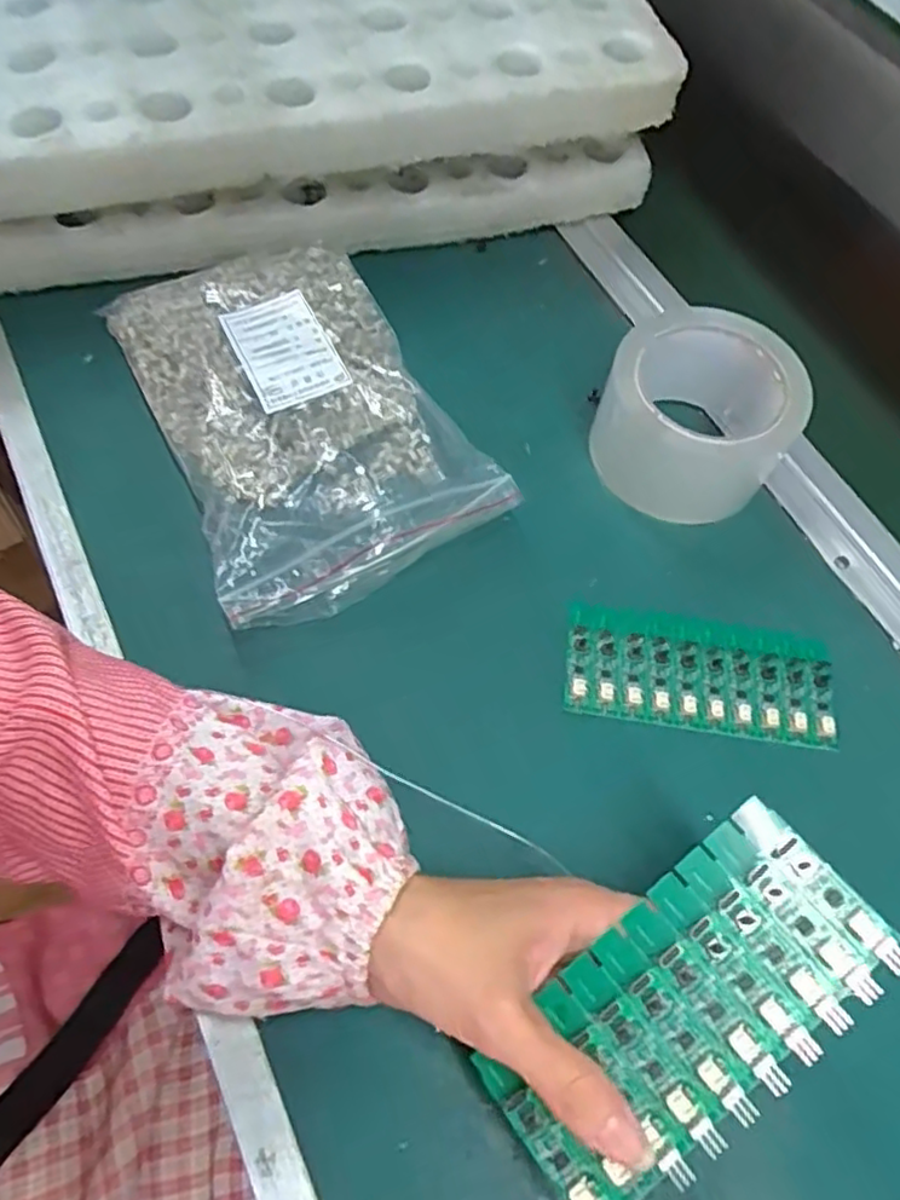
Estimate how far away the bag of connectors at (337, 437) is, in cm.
42.0
